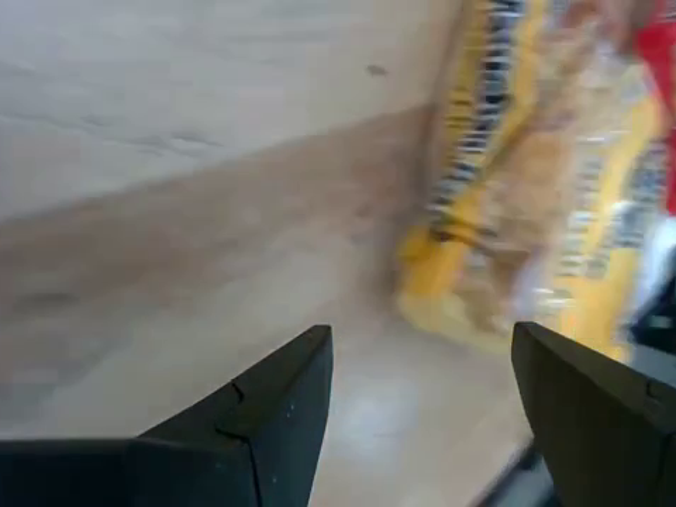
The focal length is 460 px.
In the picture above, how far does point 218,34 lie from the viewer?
100 millimetres

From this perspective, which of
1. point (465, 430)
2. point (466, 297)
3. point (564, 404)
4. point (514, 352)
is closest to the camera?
point (564, 404)

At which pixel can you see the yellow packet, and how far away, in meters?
(542, 183), 0.134 meters

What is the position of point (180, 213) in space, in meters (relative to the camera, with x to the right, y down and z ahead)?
(-0.034, -0.009, 0.103)

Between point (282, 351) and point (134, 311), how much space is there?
0.113 ft

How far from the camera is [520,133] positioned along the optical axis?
0.13m

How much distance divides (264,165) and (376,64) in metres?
0.05

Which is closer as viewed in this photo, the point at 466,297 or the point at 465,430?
the point at 466,297

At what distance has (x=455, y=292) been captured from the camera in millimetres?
130

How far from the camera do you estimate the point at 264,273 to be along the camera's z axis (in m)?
0.12

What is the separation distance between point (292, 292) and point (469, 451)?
0.444 feet

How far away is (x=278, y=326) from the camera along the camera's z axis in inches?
4.91

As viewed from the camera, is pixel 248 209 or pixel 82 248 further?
pixel 248 209

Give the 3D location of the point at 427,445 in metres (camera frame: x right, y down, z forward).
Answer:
(0.036, 0.078, 0.182)

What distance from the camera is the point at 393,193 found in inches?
5.63

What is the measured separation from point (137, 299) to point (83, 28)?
0.05 metres

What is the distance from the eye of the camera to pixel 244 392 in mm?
72

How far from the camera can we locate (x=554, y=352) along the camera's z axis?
0.08 metres
